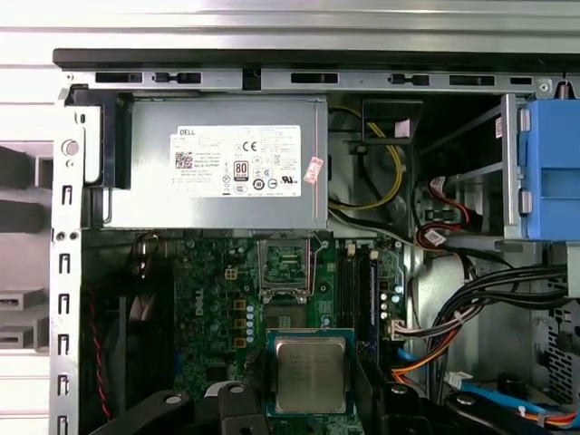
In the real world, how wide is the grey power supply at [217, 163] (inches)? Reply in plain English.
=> The real-world width of the grey power supply at [217, 163] is close to 3.1 in.
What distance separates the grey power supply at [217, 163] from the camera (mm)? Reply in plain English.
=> The camera sees the grey power supply at [217, 163] at a depth of 213 mm.
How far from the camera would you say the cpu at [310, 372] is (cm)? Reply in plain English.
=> Measured from the camera, the cpu at [310, 372] is 14.9 cm away.
